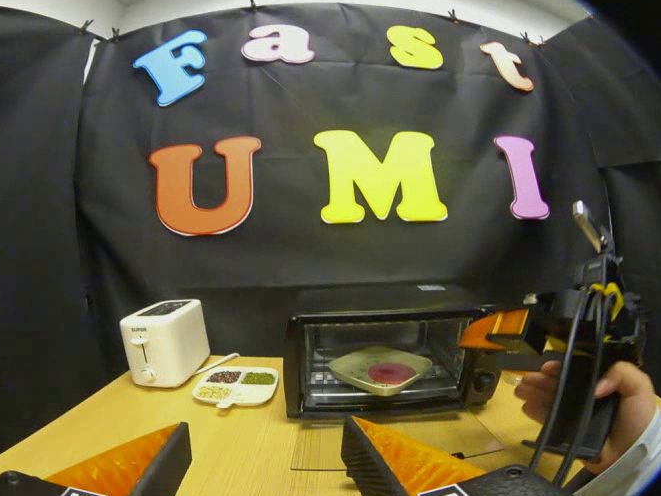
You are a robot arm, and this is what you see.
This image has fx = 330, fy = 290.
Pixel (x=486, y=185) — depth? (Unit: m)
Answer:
Around 0.812 meters
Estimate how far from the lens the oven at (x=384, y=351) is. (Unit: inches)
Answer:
Around 21.9 inches
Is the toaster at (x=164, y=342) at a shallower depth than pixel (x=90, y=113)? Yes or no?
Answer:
Yes
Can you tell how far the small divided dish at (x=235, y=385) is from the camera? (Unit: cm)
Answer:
Around 49.8 centimeters
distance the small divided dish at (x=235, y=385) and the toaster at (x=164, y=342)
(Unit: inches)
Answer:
Around 6.1 inches
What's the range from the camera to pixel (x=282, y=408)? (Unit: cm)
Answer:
Around 45.1 centimeters
